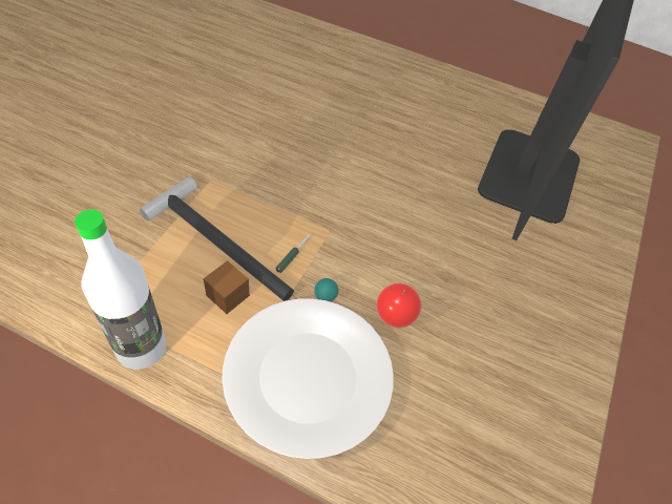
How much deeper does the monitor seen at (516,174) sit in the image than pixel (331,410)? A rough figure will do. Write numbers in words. Twelve inches
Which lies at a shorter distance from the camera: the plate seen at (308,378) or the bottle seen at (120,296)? The bottle
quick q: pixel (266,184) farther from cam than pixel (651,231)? No
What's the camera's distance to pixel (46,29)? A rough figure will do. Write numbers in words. Fifty-one inches
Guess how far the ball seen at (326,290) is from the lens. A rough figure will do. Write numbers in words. Thirty-five inches
